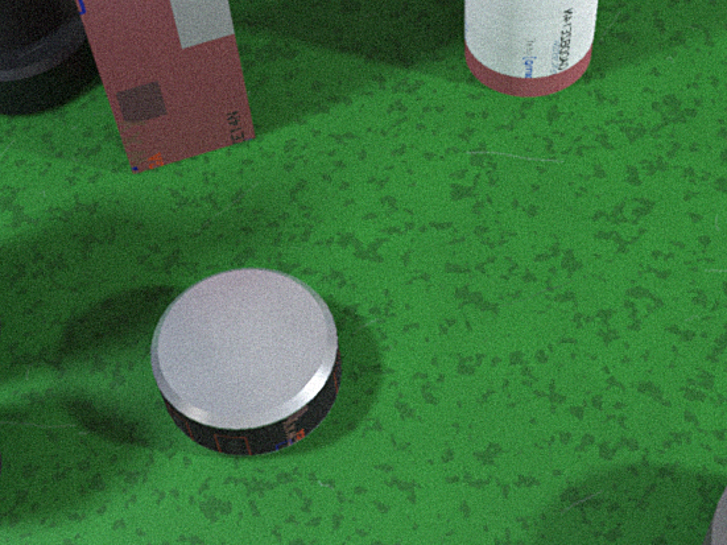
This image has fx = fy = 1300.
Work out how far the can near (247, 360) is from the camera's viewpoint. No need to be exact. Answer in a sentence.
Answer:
I'd say 574 millimeters.
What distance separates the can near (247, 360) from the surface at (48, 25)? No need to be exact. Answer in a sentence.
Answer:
That's roughly 244 millimeters.
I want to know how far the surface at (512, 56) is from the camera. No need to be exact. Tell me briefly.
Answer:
Looks like 674 millimeters.
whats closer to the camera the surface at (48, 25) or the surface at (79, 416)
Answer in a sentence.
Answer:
The nearer one is the surface at (79, 416).
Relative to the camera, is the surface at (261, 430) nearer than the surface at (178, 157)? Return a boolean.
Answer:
true
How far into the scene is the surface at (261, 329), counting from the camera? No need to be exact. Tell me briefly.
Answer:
583 millimeters or so.
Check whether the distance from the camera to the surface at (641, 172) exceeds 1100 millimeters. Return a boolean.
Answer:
false
